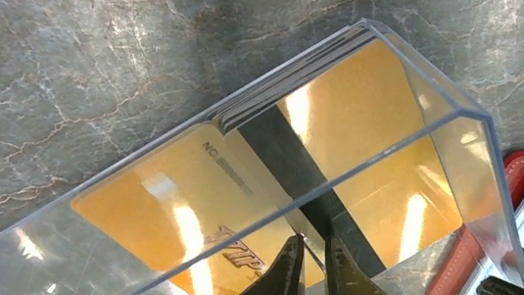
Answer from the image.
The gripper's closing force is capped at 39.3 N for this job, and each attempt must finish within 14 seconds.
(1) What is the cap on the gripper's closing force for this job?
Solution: The closing force is capped at 39.3 N.
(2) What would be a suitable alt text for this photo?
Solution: A stack of gold cards with a black stripe sits in a clear plastic box on a grey stone-look surface.
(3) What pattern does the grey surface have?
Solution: It has a marble-like pattern with thin, pale and brownish veins.
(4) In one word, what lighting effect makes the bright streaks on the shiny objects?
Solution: Glare
(5) Is the gold-and-black credit cards at pixel [164, 202] positioned less than 10 centimeters from the arm's fingertips? Format: JSON
Solution: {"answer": true}
